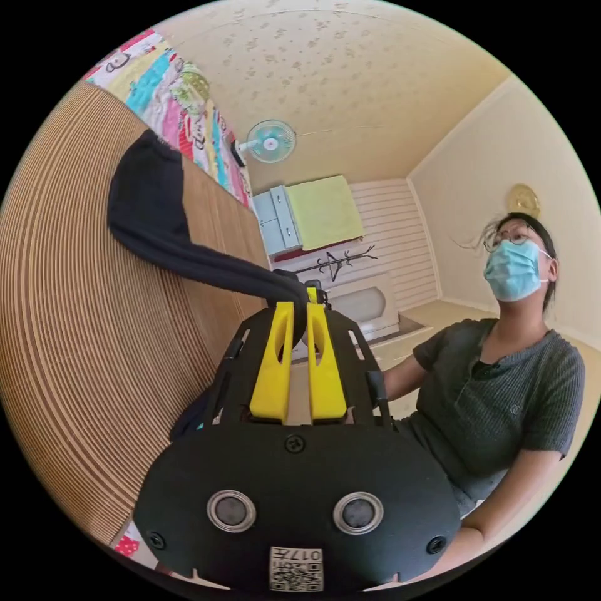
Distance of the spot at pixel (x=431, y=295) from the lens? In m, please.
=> The depth is 3.106 m.
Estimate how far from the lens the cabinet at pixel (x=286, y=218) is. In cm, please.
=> Close to 224.5 cm.
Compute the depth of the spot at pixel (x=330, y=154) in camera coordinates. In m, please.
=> Depth: 1.704 m.
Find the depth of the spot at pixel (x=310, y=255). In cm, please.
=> The spot at pixel (x=310, y=255) sits about 279.8 cm away.
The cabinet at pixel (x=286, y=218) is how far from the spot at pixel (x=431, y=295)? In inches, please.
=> About 124.9 in.
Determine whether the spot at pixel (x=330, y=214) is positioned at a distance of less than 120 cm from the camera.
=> no
